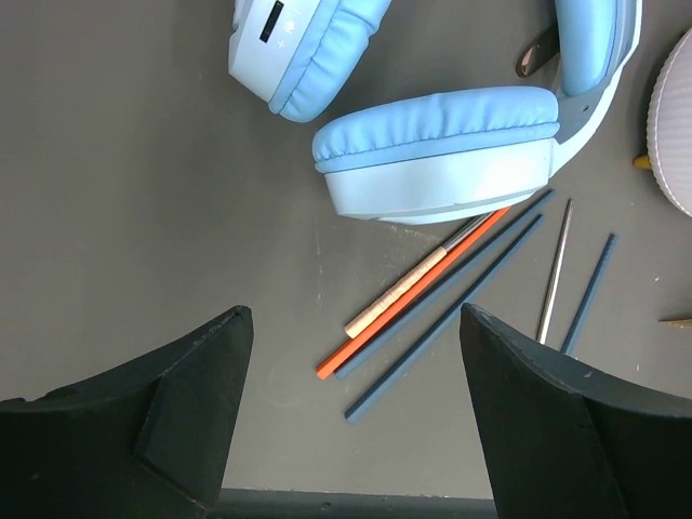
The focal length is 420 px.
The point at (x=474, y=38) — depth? around 249 millimetres
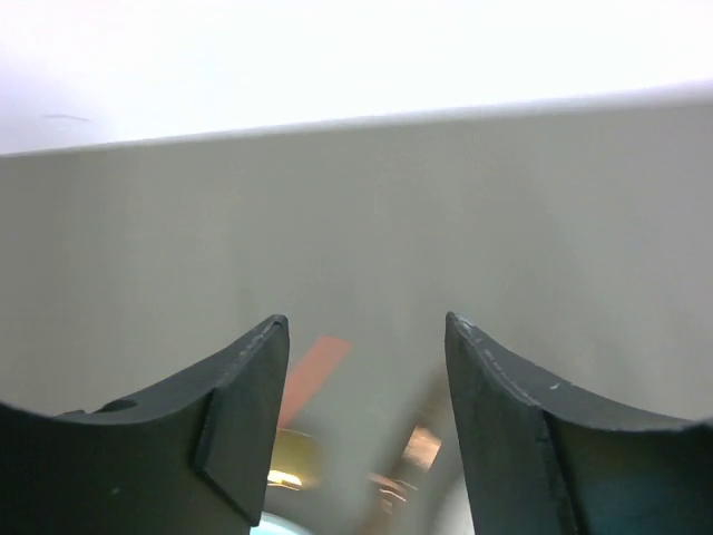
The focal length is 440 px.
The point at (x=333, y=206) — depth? around 388 millimetres
